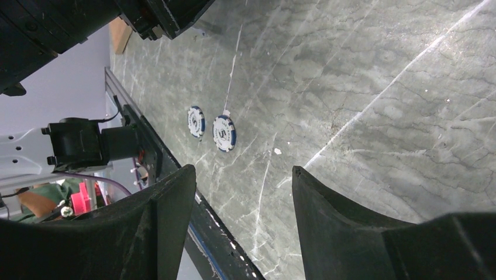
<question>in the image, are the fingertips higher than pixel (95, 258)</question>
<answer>Yes.</answer>
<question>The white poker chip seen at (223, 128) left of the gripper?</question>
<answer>Yes.</answer>
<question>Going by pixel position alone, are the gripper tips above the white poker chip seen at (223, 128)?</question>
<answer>No.</answer>
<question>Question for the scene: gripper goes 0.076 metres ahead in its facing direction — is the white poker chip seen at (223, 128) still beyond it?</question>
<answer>Yes.</answer>
